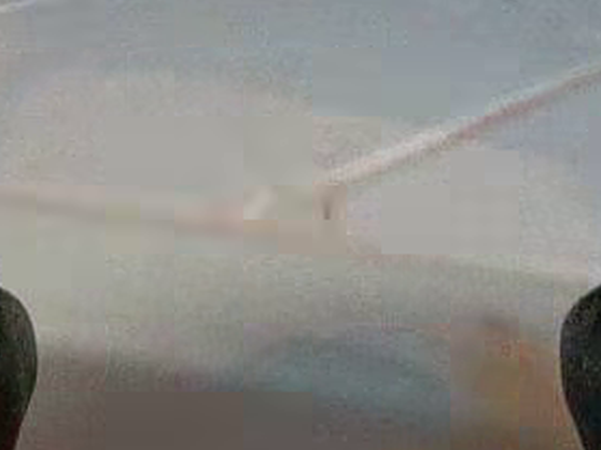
**Question:** Of the spot at pixel (128, 203) and the spot at pixel (253, 425), which sits deeper in the scene?
A: the spot at pixel (253, 425) B: the spot at pixel (128, 203)
**Answer:** B

**Question:** Need depth of the spot at pixel (276, 35) from the camera.
A: 9 inches B: 15 inches
**Answer:** A

**Question:** Which of the spot at pixel (74, 186) and the spot at pixel (123, 9) is at the front, depth-wise?
A: the spot at pixel (123, 9) B: the spot at pixel (74, 186)
**Answer:** B

**Question:** Find the distance between the spot at pixel (123, 9) and the spot at pixel (261, 248).
A: 6 inches B: 3 inches C: 4 inches
**Answer:** C

